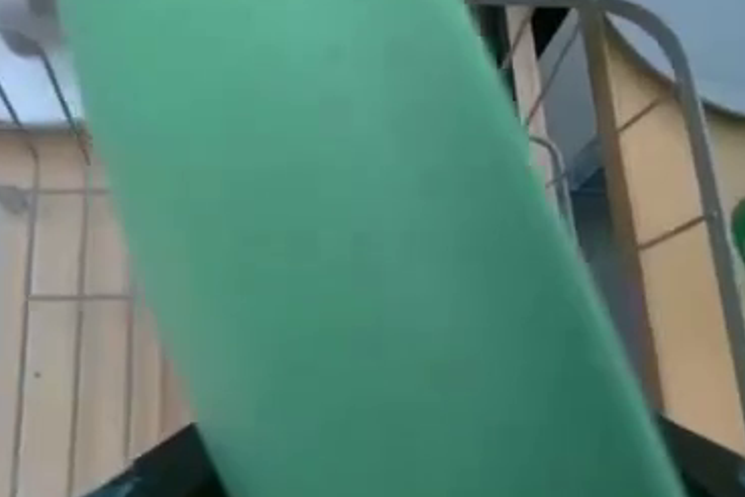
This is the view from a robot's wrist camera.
Fingertips to the rack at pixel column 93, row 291: how far?
12.0 in

